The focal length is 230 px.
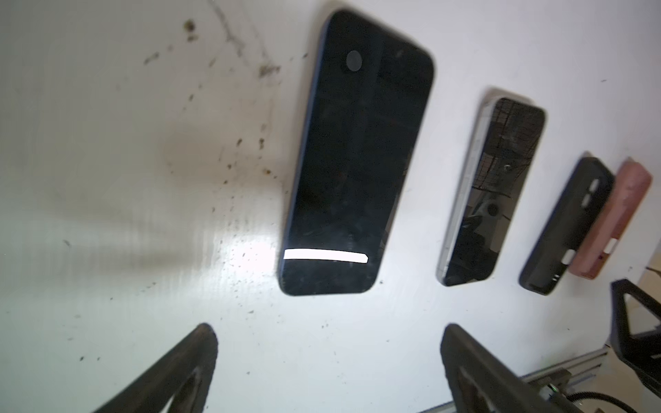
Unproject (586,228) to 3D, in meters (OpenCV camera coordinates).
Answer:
(0.321, 0.025, 0.287)

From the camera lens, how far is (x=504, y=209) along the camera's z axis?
20.1cm

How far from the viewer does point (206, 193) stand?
11.4cm

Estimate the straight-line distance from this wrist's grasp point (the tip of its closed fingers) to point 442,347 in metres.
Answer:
0.047

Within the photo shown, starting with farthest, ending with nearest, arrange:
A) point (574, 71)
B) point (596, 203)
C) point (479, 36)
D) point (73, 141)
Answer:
point (596, 203)
point (574, 71)
point (479, 36)
point (73, 141)

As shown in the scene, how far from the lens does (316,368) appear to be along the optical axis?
17.6 centimetres

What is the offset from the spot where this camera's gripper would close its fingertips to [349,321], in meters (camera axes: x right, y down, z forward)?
(0.016, 0.032, 0.083)

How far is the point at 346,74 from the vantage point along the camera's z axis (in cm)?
11.9

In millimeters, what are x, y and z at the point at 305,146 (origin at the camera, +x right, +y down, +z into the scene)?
(-13, -30, 121)

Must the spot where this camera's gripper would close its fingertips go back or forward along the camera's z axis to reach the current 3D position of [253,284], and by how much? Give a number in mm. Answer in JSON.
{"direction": "forward", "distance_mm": 44}

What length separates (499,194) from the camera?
19.3 cm

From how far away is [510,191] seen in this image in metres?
0.197

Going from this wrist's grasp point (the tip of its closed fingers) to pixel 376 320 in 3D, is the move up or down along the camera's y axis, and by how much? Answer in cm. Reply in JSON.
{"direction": "down", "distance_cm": 3.6}

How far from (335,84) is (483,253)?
191mm

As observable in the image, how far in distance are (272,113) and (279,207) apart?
0.155ft

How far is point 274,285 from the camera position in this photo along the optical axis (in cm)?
14.4

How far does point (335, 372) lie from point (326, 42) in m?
0.213

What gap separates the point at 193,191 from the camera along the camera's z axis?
0.112 m

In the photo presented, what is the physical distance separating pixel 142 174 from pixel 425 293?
213 mm

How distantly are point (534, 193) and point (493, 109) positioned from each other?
0.402ft

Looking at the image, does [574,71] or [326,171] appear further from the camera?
[574,71]

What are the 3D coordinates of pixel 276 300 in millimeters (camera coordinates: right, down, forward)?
(-34, 56, 147)

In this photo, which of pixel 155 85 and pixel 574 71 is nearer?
pixel 155 85

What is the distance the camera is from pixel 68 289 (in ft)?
0.338

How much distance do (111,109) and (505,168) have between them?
24.8 cm

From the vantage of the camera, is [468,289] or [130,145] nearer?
[130,145]

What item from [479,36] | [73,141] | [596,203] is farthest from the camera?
[596,203]
